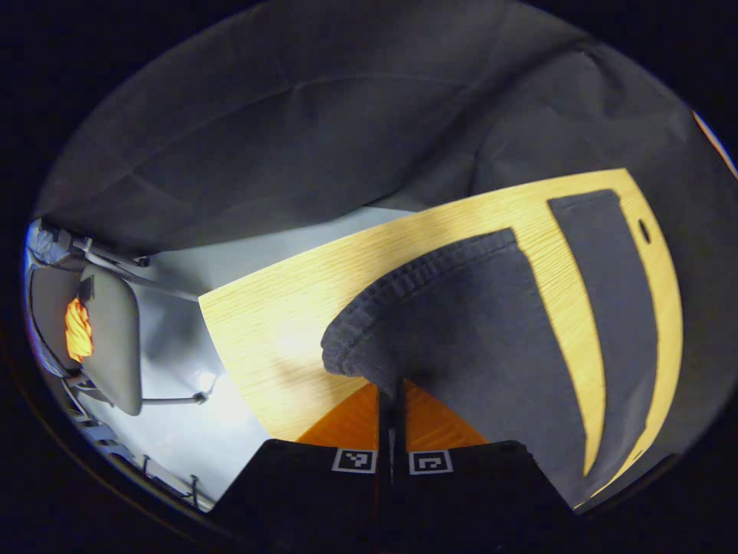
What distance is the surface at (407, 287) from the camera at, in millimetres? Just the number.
169
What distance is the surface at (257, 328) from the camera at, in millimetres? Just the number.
166
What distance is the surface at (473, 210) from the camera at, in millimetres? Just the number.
188
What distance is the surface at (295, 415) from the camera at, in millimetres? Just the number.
159
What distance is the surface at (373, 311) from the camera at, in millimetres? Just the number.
164
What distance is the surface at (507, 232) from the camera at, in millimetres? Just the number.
185
